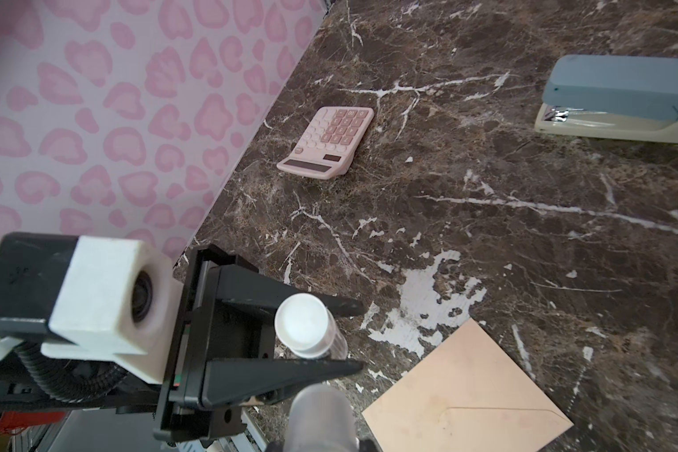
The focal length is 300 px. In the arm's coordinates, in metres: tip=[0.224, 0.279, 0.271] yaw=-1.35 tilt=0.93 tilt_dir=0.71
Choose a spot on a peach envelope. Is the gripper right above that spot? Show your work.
Peach envelope: pixel (466, 418)
Where the gripper would land: (314, 431)
Gap right in the picture ≈ 0.012 m
Gap up in the picture ≈ -0.026 m (measured parallel to the ground, though from here the point appears above the landing spot)
Picture right, in the arm's axes = (cos(yaw), sin(yaw)) = (cos(-1.35), sin(-1.35)) = (0.219, -0.976)
Picture up, in the arm's axes = (-sin(yaw), cos(yaw)) = (0.976, 0.219)
Move = gap right · picture right + gap up · picture up = 0.012 · (0.219, -0.976) + (-0.026) · (0.976, 0.219) = (-0.023, -0.017) m
Target = tip + move = (0.224, 0.279) + (-0.023, -0.017) = (0.201, 0.262) m
Length of the move = √((-0.023)² + (-0.017)²) = 0.029 m
Lined up (within 0.02 m)? 0.029 ≥ 0.02, so no
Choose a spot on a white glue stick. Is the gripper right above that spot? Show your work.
White glue stick: pixel (303, 323)
Where the gripper would land: (314, 431)
Gap right in the picture ≈ -0.017 m
Gap up in the picture ≈ 0.035 m
Picture right, in the arm's axes = (cos(yaw), sin(yaw)) = (cos(-1.35), sin(-1.35)) = (0.219, -0.976)
Picture up, in the arm's axes = (-sin(yaw), cos(yaw)) = (0.976, 0.219)
Move = gap right · picture right + gap up · picture up = -0.017 · (0.219, -0.976) + 0.035 · (0.976, 0.219) = (0.030, 0.024) m
Target = tip + move = (0.224, 0.279) + (0.030, 0.024) = (0.254, 0.303) m
Length of the move = √(0.030² + 0.024²) = 0.038 m
Lined up (within 0.02 m)? 0.038 ≥ 0.02, so no
